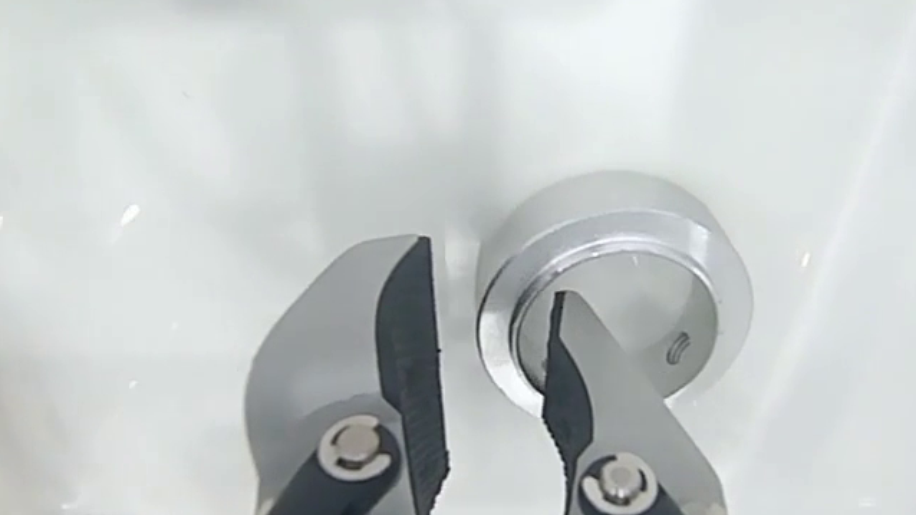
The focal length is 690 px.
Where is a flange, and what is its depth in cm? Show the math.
Location: (638, 247)
Endpoints: (479, 303), (745, 272)
Size in pixels = sqrt((745 - 479)^2 + (303 - 272)^2) = 268 px
True size: about 4.8 cm
Depth = focal length * true size / size in pixels = 690 * 4.8 / 268 = 12.4 cm
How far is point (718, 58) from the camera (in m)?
0.11
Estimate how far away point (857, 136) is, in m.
0.12
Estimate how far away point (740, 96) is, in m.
0.11
